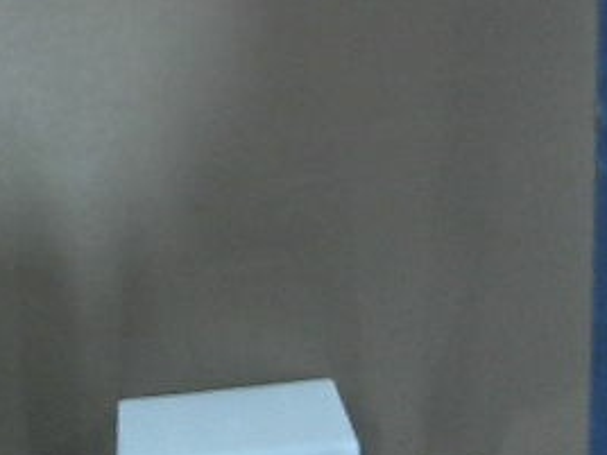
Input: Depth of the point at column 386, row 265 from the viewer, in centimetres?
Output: I'd estimate 15.4 cm.
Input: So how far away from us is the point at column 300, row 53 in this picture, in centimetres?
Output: About 14.3 cm.
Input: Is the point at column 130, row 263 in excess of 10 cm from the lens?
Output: yes
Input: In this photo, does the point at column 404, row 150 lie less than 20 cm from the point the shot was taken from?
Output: yes
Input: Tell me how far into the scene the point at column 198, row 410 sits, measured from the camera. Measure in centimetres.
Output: Roughly 15.1 cm from the viewpoint.
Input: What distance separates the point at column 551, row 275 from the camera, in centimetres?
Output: 15.9 cm or so.
